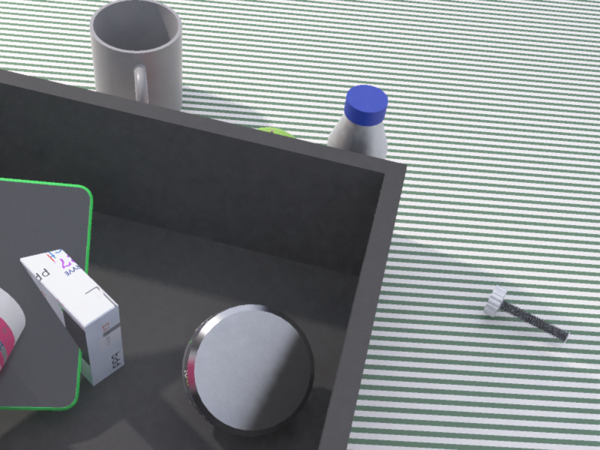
The direct distance between the box near (80, 311) and the surface at (198, 449) works out to 12.1 cm.
The distance separating the surface at (556, 381) and the mug near (138, 67) is roughly 41.5 cm.
As the crow flies, the bolt near (502, 304) to the can near (248, 370) is 21.9 cm.
The camera depth at the can near (248, 370) is 55.4 cm.
The distance from the camera to the mug near (138, 67) is 70.9 cm.
The distance between the lens and the box near (80, 311) is 54.4 cm.
From the lens, the surface at (175, 105) is about 77.3 cm away.
Looking through the camera, the surface at (556, 381) is about 63.7 cm away.
